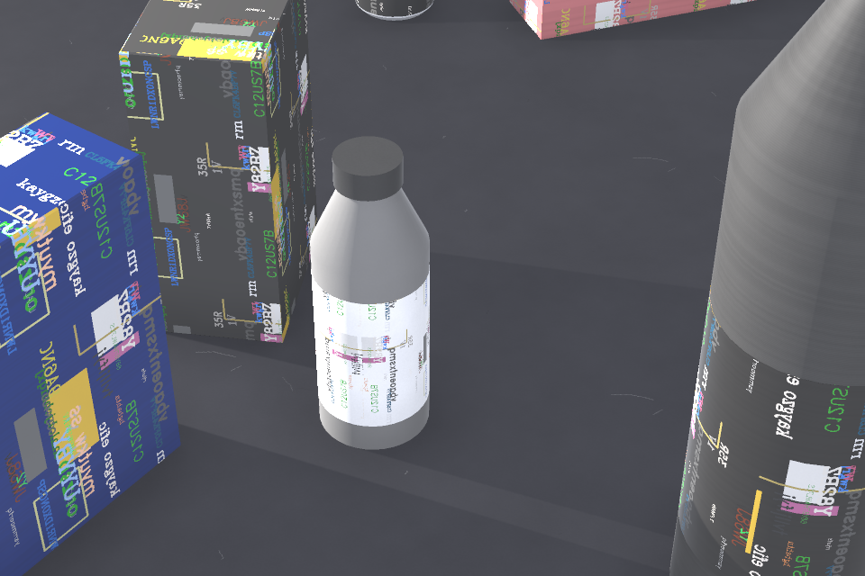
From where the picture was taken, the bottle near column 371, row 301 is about 68.6 centimeters away.
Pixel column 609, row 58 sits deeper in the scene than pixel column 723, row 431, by 43.2 centimeters.
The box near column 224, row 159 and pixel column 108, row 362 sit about 11.7 centimeters from each other.
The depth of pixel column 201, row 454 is 74.0 centimeters.
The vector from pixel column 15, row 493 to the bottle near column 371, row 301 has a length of 16.9 centimeters.
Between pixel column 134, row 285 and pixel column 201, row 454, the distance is 10.7 centimeters.
